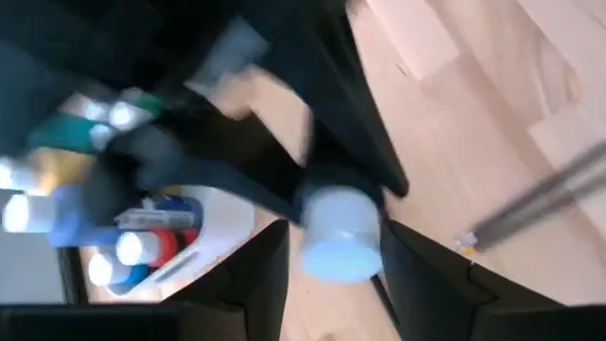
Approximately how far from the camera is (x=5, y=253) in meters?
2.180

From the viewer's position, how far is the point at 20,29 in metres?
0.068

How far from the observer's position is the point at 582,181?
0.235 meters

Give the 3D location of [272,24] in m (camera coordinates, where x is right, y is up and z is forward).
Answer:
(-0.009, 0.043, 0.102)

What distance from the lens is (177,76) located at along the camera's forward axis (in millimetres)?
121

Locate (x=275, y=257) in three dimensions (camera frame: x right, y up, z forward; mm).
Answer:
(-6, -20, 80)

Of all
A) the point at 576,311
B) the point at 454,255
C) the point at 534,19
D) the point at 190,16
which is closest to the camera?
the point at 576,311

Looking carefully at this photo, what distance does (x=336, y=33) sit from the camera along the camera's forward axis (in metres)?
0.113

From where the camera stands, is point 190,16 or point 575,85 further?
point 575,85

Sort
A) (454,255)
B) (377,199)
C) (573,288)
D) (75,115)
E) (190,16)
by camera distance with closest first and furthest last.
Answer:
(454,255) → (190,16) → (377,199) → (573,288) → (75,115)

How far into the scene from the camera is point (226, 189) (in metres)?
0.145

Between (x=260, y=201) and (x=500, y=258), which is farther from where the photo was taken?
(x=500, y=258)

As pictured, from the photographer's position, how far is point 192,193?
14.48 inches

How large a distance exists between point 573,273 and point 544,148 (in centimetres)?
8.8

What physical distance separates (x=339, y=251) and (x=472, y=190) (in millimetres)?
191

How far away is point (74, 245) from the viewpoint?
27.3 centimetres

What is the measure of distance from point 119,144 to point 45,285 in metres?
2.355

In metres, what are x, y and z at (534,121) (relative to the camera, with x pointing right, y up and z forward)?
(0.171, 0.036, 0.254)

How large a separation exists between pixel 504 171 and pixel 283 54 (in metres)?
0.222

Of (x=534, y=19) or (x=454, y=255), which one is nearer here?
(x=454, y=255)

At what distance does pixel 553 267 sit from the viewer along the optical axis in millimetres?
234

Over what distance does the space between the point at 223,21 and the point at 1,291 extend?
285.9 centimetres
